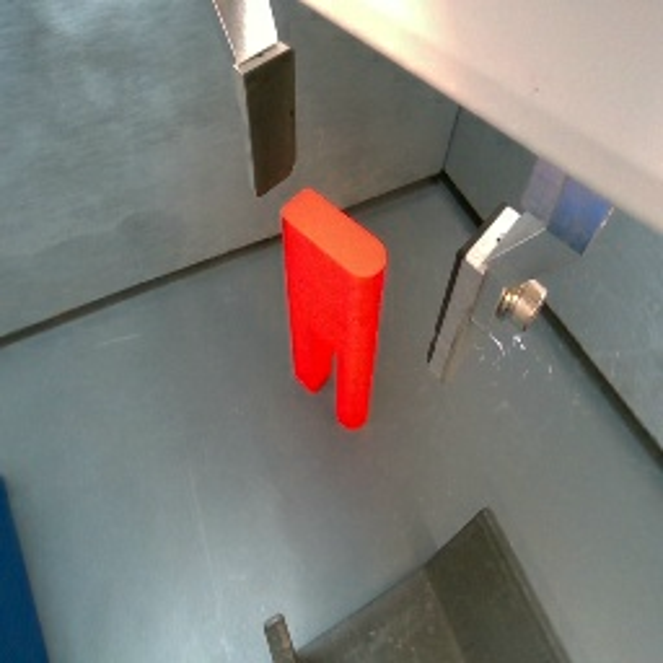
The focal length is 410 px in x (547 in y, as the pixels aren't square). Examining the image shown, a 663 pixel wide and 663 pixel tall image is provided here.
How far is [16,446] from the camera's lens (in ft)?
0.794

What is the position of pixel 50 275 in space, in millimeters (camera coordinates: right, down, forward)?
(-188, -30, 276)

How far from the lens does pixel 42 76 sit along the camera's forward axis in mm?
262

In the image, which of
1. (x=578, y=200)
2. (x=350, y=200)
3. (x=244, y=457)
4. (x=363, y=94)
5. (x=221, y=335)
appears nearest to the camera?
(x=578, y=200)

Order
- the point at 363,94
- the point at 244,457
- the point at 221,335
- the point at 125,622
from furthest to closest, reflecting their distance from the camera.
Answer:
the point at 363,94 > the point at 221,335 > the point at 244,457 > the point at 125,622

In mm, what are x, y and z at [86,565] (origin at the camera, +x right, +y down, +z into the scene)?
(-124, 91, 210)

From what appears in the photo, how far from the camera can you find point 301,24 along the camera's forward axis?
0.958 feet

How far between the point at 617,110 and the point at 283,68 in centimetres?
9.9

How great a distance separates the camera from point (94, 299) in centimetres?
28.5

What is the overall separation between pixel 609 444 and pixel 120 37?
37.0 centimetres

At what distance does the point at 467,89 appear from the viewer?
0.073m

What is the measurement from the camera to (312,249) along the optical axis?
0.181 m

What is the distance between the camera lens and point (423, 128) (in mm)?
338

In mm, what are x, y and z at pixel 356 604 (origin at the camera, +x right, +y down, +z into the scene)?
(16, 101, 201)

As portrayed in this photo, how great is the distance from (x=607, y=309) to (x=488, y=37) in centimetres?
24.2

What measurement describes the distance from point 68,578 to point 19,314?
14.5 centimetres

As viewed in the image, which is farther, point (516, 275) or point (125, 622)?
point (125, 622)

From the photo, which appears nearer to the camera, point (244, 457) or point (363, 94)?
point (244, 457)

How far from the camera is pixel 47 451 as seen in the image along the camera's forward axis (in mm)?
240

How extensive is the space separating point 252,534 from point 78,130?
23.0 centimetres

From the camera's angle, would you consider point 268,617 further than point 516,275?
Yes

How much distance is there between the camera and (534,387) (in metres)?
0.260

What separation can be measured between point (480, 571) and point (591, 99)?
0.166 m
